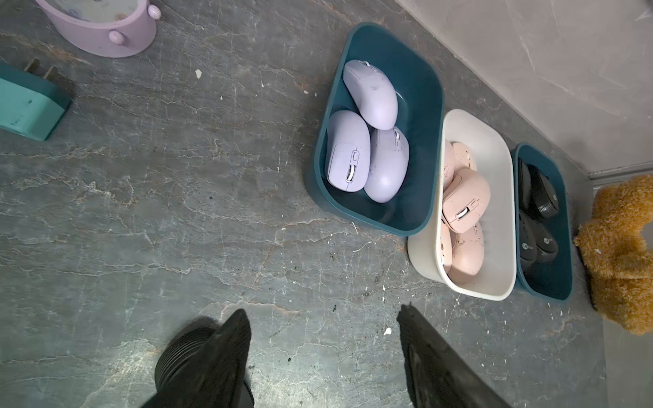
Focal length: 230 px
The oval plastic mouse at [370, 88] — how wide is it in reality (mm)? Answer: 54 mm
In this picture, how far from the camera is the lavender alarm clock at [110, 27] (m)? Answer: 0.207 m
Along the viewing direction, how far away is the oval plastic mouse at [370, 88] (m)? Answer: 0.305 m
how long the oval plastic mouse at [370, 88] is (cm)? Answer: 10.4 cm
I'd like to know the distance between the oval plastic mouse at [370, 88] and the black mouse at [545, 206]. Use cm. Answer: 37.7 cm
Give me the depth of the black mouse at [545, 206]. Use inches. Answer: 16.0 in
